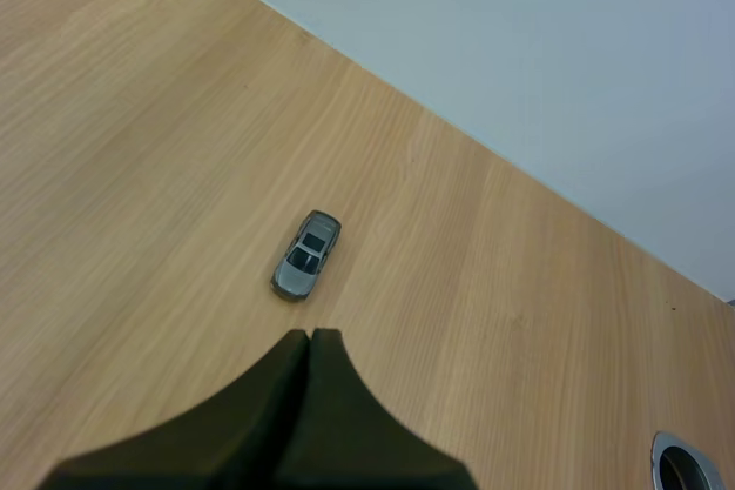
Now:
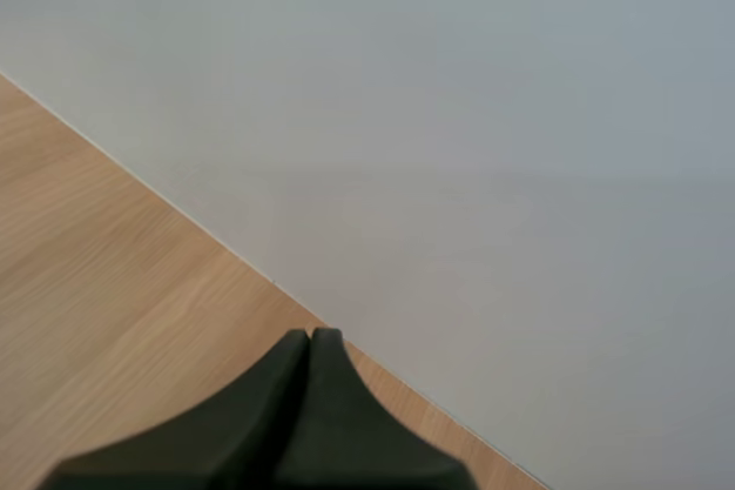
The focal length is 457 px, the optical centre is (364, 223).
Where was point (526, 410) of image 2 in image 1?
[531, 79]
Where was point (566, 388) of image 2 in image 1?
[579, 24]
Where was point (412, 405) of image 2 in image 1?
[409, 110]
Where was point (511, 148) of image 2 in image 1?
out of view
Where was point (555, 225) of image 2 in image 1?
out of view
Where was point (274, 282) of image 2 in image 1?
out of view
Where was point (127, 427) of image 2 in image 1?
[101, 102]
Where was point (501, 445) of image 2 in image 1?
[500, 143]
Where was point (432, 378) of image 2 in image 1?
[429, 73]
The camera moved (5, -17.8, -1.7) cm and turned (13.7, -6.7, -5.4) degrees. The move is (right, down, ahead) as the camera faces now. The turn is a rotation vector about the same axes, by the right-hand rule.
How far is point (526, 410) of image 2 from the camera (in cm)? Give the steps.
Match in image 1: (531, 79)
Lens distortion: small
Corrected for the turn = (531, 79) rotated by (-13.7, 6.7, 5.4) degrees = (594, 207)
Parallax in y = 207 - 410 = -203 px
Pixels from centre = 207 - 223 = -16 px
Depth = (focal length * move down - pixels from centre * move ahead) / parallax = (457 * (-17.8) - (-16) * (-1.7)) / (-203) = (-8134.6 - 27.2) / (-203) = -8161.8 / (-203) = 40.2 cm
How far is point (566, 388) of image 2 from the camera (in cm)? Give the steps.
Match in image 1: (579, 24)
Lens distortion: small
Corrected for the turn = (579, 24) rotated by (-13.7, 6.7, 5.4) degrees = (644, 158)
Parallax in y = 158 - 388 = -230 px
Pixels from centre = 158 - 223 = -65 px
Depth = (focal length * move down - pixels from centre * move ahead) / parallax = (457 * (-17.8) - (-65) * (-1.7)) / (-230) = (-8134.6 - 110.5) / (-230) = -8245.1 / (-230) = 35.8 cm
